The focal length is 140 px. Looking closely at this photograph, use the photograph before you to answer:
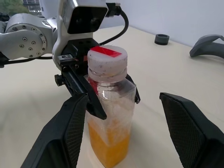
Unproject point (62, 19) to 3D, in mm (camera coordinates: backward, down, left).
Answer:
(-157, -74, 54)

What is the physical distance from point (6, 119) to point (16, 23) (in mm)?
183

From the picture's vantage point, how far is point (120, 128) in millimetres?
160

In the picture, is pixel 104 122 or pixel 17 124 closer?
pixel 104 122

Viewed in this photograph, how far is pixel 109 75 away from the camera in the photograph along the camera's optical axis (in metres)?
0.124

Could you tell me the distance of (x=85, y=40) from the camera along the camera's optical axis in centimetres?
18.6

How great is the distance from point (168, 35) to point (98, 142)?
66.2 cm

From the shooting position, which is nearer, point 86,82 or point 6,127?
point 86,82

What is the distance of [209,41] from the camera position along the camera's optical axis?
0.483m

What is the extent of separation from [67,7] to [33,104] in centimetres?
23.7

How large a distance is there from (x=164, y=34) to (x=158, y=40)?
130 millimetres

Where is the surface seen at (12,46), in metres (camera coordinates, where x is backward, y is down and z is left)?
(-0.209, -0.057, 0.149)

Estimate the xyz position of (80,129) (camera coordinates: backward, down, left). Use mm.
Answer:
(-83, 28, 17)

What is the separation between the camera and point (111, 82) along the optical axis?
0.128 metres

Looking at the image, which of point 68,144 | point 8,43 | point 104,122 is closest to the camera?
point 68,144

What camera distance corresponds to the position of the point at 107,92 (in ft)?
0.429

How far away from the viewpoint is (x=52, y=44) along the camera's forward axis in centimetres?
23.2

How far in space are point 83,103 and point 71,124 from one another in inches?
1.02

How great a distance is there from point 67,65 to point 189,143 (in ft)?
0.450

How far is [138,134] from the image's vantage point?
24.7 centimetres

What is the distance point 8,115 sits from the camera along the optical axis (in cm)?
27.4

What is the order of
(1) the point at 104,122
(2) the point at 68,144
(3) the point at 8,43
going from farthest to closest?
(3) the point at 8,43 → (1) the point at 104,122 → (2) the point at 68,144

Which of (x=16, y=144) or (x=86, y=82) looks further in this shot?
(x=16, y=144)
